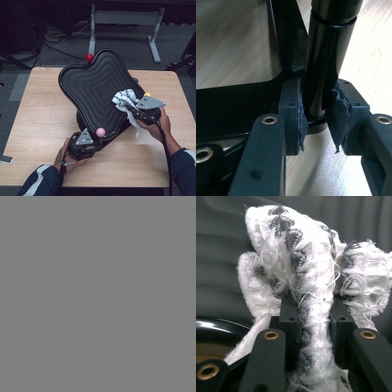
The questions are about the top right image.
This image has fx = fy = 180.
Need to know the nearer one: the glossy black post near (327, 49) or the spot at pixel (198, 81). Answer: the glossy black post near (327, 49)
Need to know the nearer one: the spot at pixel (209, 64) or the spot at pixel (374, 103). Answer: the spot at pixel (374, 103)
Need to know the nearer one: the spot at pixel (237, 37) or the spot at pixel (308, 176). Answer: the spot at pixel (308, 176)
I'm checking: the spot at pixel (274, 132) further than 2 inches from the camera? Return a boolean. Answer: true
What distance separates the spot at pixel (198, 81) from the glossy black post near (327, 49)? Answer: about 4.4 inches
